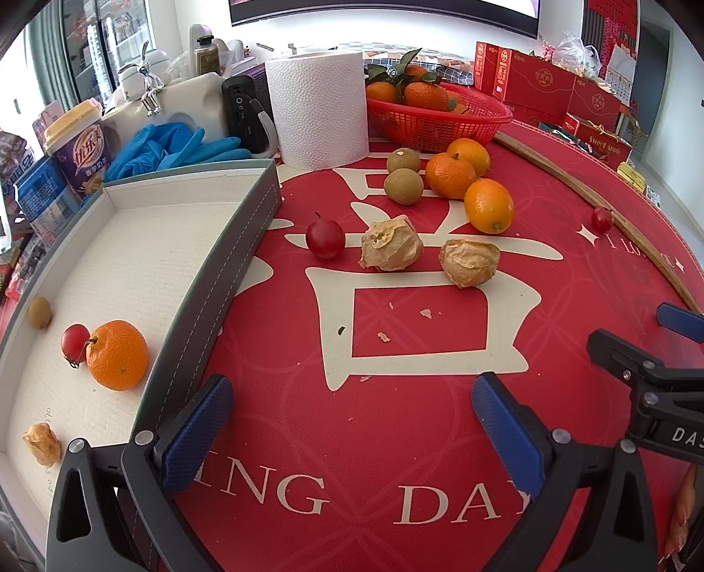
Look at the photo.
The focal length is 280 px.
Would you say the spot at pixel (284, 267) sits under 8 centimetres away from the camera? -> no
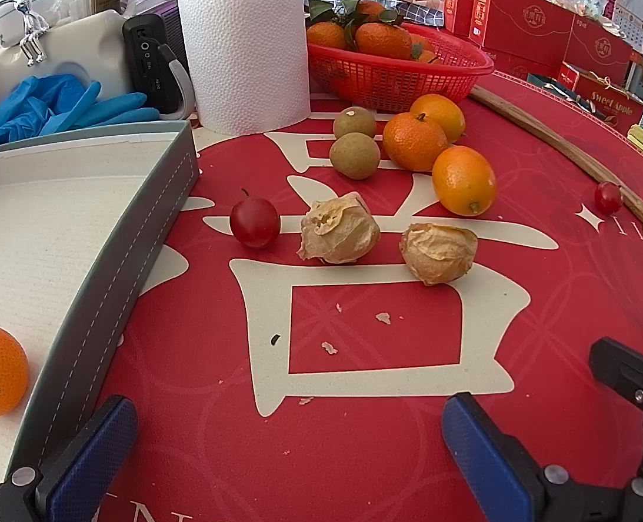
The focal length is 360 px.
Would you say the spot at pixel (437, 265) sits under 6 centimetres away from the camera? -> no
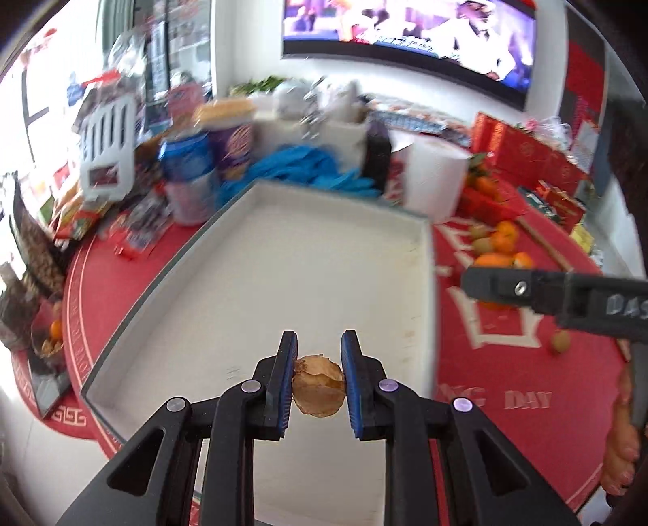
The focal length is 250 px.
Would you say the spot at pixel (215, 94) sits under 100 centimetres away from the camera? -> no
